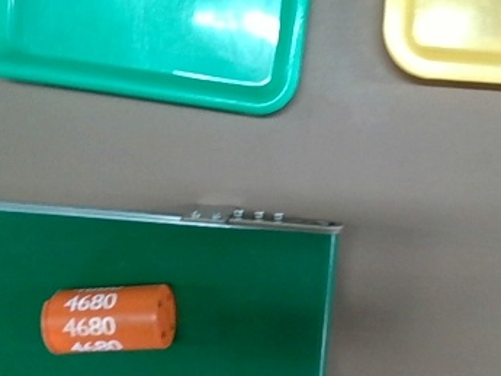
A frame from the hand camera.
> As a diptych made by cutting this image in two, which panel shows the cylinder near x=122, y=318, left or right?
left
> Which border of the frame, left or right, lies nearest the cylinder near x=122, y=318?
left
